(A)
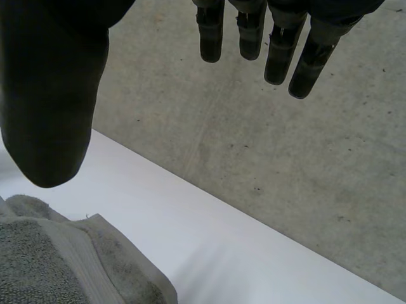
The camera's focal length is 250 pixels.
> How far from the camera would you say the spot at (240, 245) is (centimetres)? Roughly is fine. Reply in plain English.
I'd estimate 52 centimetres.
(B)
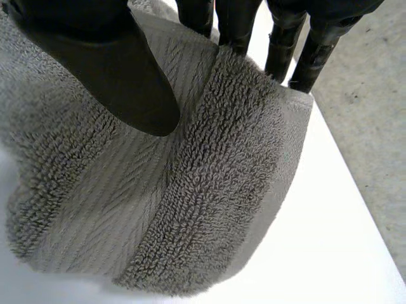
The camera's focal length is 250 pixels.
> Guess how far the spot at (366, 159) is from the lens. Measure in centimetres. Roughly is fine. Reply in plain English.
About 53 centimetres from the camera.
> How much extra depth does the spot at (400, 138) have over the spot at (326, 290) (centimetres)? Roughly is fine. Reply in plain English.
11 centimetres.
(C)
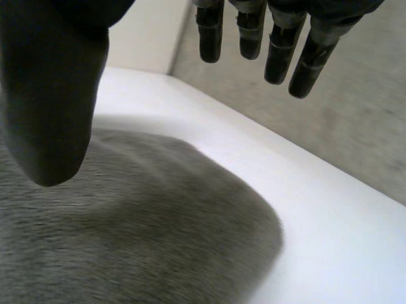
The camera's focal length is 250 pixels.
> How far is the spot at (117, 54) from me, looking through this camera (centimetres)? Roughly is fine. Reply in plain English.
The camera is 80 centimetres from the spot at (117, 54).
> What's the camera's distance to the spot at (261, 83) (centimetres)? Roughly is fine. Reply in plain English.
The camera is 74 centimetres from the spot at (261, 83).
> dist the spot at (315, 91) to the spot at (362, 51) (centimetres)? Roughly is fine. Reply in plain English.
That's roughly 13 centimetres.
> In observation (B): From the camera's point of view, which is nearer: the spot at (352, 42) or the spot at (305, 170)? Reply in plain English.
It looks like the spot at (305, 170) is nearer.
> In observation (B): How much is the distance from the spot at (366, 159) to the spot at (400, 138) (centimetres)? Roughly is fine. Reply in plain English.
Around 7 centimetres.
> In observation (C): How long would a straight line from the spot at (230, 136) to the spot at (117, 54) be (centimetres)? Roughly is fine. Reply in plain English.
My estimate is 49 centimetres.
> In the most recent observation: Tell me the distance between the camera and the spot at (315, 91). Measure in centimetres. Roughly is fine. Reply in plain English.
Estimated at 65 centimetres.
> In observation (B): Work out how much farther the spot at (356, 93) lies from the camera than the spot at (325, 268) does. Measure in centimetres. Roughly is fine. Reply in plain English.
Roughly 14 centimetres.
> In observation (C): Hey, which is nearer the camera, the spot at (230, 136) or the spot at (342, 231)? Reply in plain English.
The nearer one is the spot at (342, 231).
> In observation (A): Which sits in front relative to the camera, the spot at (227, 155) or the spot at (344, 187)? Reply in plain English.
That would be the spot at (344, 187).
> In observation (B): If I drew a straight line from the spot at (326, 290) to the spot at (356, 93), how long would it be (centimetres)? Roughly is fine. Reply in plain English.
Just about 40 centimetres.
